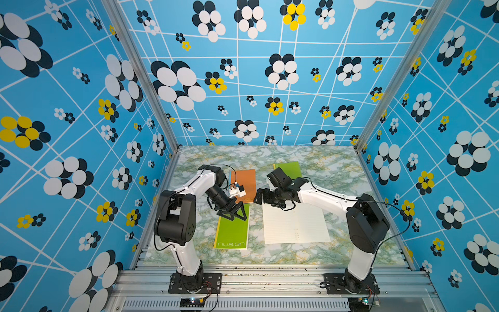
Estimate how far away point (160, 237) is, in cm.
51.3
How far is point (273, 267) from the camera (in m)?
0.817
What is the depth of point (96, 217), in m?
0.666
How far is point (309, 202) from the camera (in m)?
0.645
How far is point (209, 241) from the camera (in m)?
0.861
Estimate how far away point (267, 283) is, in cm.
76.5
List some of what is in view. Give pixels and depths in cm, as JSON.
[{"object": "aluminium frame rail front", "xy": [170, 289], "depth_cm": 74.0}]
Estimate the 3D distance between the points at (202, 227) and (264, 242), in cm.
29.7
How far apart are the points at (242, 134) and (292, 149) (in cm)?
33.1
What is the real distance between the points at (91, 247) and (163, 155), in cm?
60.1
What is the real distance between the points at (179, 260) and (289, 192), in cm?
40.5
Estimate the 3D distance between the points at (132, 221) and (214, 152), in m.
0.564
